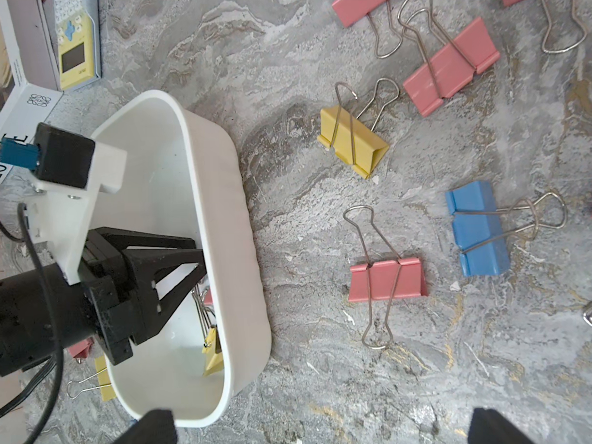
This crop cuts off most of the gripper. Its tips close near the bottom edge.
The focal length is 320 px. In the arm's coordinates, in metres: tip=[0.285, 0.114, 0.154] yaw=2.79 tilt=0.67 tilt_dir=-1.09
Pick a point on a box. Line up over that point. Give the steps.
Box: at (225, 237)
Where the gripper would land: (434, 315)
Gap right in the image ~ -0.141 m
Gap up in the image ~ 0.048 m
Image right, in the arm's axes = (cos(yaw), sin(yaw)) = (cos(2.79), sin(2.79)) = (-0.939, 0.344)
Image up, in the arm's axes = (-sin(yaw), cos(yaw)) = (-0.344, -0.939)
Move = gap right * image right + gap up * image up = -0.141 * (-0.939, 0.344) + 0.048 * (-0.344, -0.939) = (0.116, -0.094) m
New position = tip + move = (0.285, 0.114) + (0.116, -0.094) = (0.401, 0.020) m
Length of the move = sqrt(0.116**2 + (-0.094)**2) = 0.149 m
Lined up before the move (within 0.02 m)? 0.149 >= 0.02, so no
